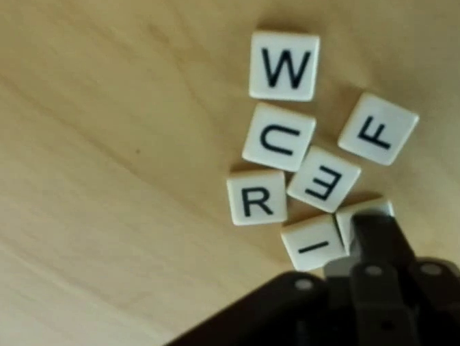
Query: how wide would u say the letter tile seen at 278,136 is
Result: My estimate is 1.9 centimetres.
Query: distance from camera to the half-covered tile seen at 355,211?
Result: The half-covered tile seen at 355,211 sits about 16.9 centimetres away.
Query: From this vantage point, how far off is the letter tile seen at 278,136?
Result: Depth: 15.1 centimetres.
